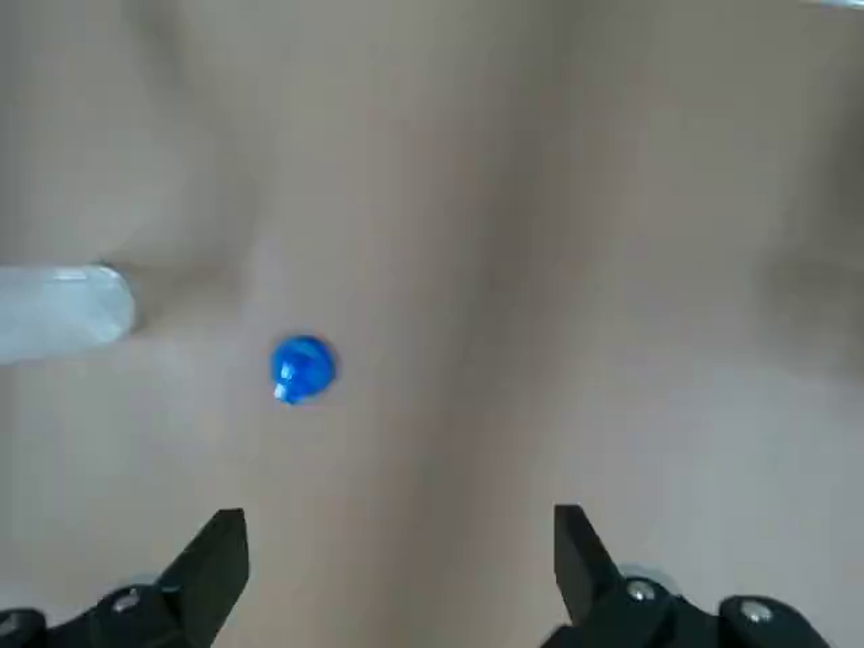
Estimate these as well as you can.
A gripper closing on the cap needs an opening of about 7 centimetres.
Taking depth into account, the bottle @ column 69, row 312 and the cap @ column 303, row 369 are 22 centimetres apart.
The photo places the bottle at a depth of 48 centimetres.
